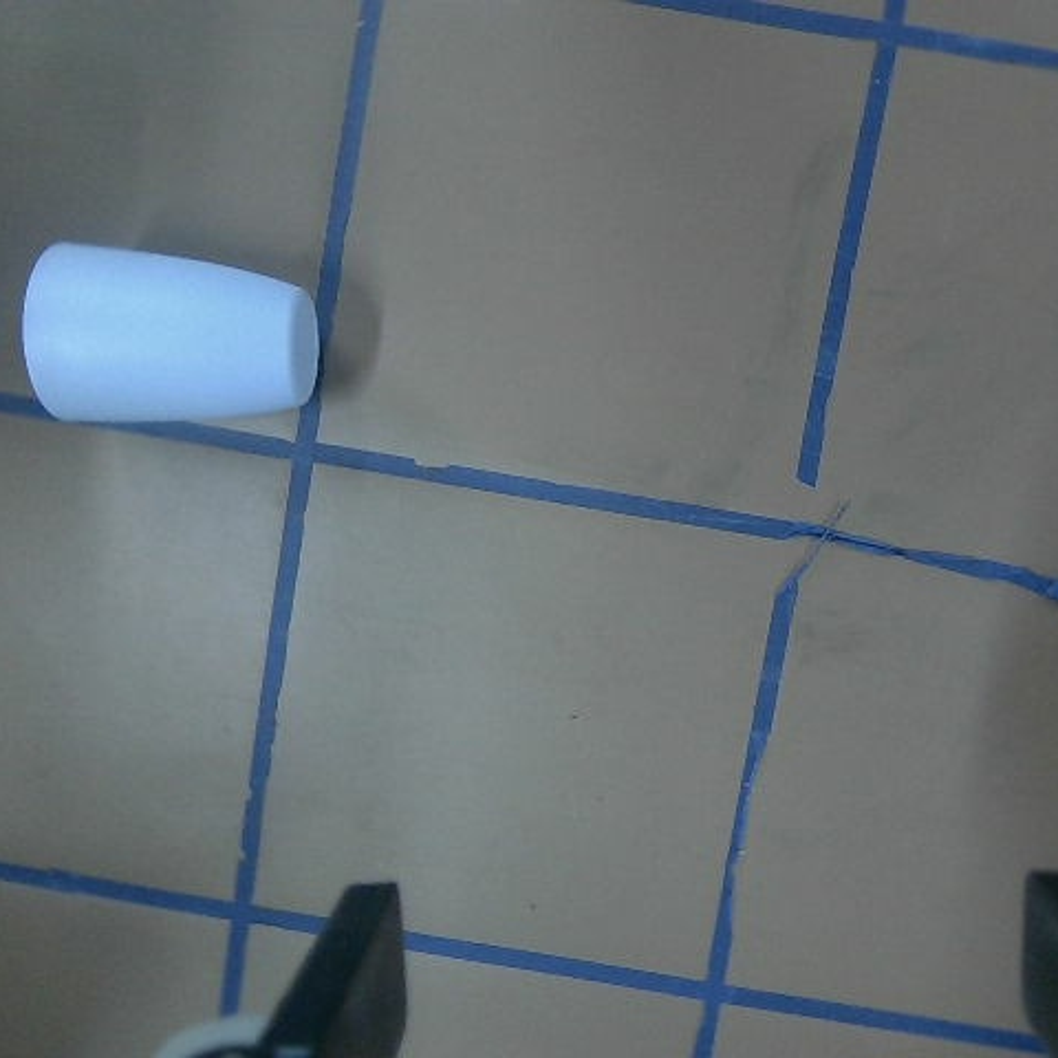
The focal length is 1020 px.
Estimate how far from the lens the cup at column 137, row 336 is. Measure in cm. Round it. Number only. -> 43
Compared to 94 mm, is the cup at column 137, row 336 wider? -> Nope.
